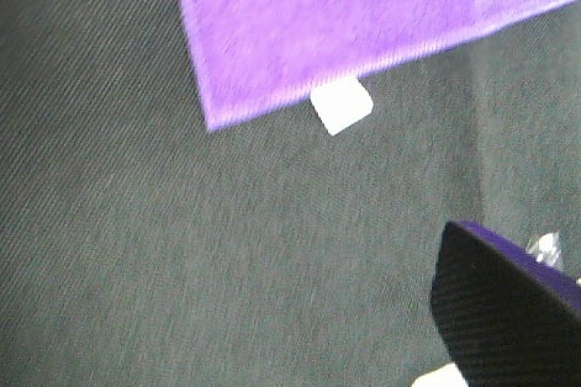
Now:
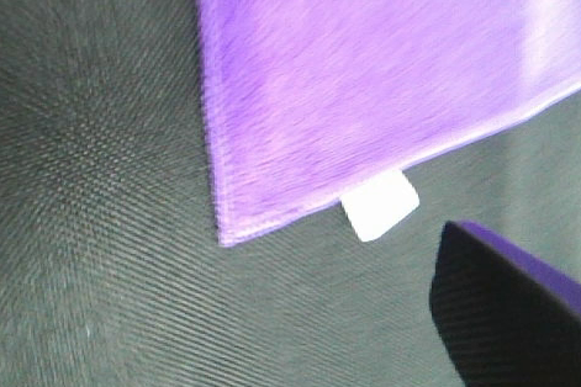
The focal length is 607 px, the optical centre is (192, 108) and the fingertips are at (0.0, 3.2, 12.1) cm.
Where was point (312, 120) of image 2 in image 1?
[275, 33]
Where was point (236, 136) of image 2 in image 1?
[209, 42]
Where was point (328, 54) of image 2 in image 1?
out of view
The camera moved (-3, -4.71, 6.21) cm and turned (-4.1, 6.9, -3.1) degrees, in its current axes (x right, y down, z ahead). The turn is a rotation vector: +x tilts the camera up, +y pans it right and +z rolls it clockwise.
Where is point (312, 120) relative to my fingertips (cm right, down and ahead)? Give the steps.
In image 1: (275, 33)
Lens distortion: small
With the camera's turn undone = (275, 33) rotated by (4.1, -6.9, 3.1) degrees = (207, -8)
Parallax in y = -8 - 120 = -128 px
Pixels from centre = -8 - 108 = -116 px
Depth = (focal length * move down - pixels from centre * move ahead) / parallax = (607 * (-4.71) - (-116) * 6.21) / (-128) = (-2858.97 - (-720.36)) / (-128) = -2138.61 / (-128) = 16.7 cm
Right of the camera = (x - centre x) * depth / focal length = (312 - 192) * 16.7 / 607 = 3.3 cm
Down from the camera = (y - centre y) * depth / focal length = (120 - 108) * 16.7 / 607 = 0.3 cm
Offset = (right, down, depth) - fingertips = (3.3, 0.3, 16.7) - (0.0, 3.2, 12.1) = (3.3, -2.9, 4.6) cm
Between the fingers? no
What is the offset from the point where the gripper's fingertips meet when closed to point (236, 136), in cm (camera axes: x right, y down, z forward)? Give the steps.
In image 1: (209, 42)
Lens distortion: small
With the camera's turn undone = (209, 42) rotated by (4.1, -6.9, 3.1) degrees = (140, -4)
Parallax in y = -4 - 136 = -140 px
Pixels from centre = -4 - 108 = -112 px
Depth = (focal length * move down - pixels from centre * move ahead) / parallax = (607 * (-4.71) - (-112) * 6.21) / (-140) = (-2858.97 - (-695.52)) / (-140) = -2163.45 / (-140) = 15.5 cm
Right of the camera = (x - centre x) * depth / focal length = (236 - 192) * 15.5 / 607 = 1.1 cm
Down from the camera = (y - centre y) * depth / focal length = (136 - 108) * 15.5 / 607 = 0.7 cm
Offset = (right, down, depth) - fingertips = (1.1, 0.7, 15.5) - (0.0, 3.2, 12.1) = (1.1, -2.5, 3.4) cm
Between the fingers? no
